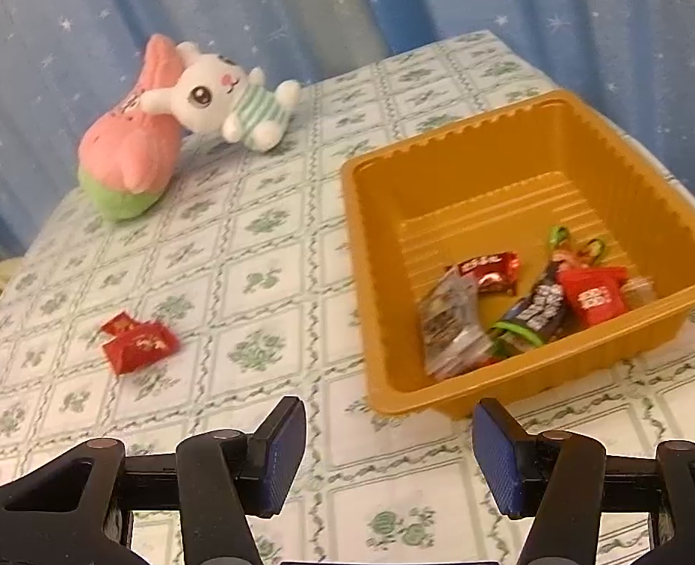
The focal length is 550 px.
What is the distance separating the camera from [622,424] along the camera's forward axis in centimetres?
27.7

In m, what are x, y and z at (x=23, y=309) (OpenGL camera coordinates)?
(-0.426, -0.035, -0.647)

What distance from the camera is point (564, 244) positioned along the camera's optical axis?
0.369m

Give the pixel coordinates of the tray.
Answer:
(382, 238)

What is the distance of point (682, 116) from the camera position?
0.822 meters

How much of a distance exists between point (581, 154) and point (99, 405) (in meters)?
0.464

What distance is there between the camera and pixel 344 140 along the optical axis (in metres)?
0.642

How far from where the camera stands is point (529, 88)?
0.577 metres

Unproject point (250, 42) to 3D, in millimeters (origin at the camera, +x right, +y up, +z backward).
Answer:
(-175, 418, -912)

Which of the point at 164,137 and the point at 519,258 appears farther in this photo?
the point at 164,137

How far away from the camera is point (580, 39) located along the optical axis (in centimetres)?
82.2

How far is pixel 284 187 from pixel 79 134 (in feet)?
2.445

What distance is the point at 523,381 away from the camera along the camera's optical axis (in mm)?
291

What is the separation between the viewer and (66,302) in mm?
609

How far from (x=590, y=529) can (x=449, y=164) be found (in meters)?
0.425

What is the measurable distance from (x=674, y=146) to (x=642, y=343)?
30.65 inches

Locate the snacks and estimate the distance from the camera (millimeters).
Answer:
(529, 304), 348 millimeters

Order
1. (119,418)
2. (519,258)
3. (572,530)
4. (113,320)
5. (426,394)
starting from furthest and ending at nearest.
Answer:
(113,320), (119,418), (519,258), (426,394), (572,530)

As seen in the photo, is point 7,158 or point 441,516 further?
point 7,158
